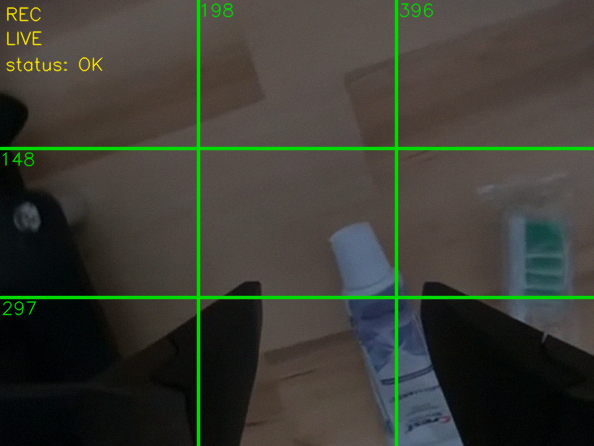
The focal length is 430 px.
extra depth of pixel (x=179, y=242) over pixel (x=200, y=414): 0.105 m
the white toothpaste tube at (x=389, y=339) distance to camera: 0.154 m
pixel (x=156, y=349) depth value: 0.072 m
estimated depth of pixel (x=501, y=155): 0.153 m
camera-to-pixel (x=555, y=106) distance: 0.149 m
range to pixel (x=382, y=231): 0.162 m
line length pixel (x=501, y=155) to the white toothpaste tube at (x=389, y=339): 0.077 m
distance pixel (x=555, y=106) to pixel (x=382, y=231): 0.074 m
